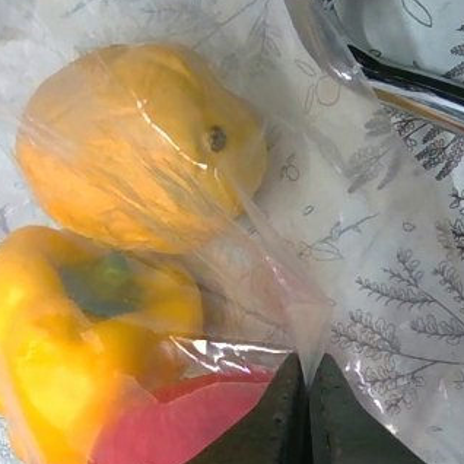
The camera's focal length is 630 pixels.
Reading the picture as a north-up map, is the pepper seen at (82, 307) further south than the fruit seen at (142, 152)?
(A) no
(B) yes
=> B
If a curtain were drawn across the photo starting from the right edge, would the fruit seen at (142, 152) be hidden before the centre is?
(A) no
(B) yes
=> A
Which way should the camera pan to push the pepper seen at (82, 307) out of the frame as quickly as possible: right or left?
(A) right
(B) left
=> A
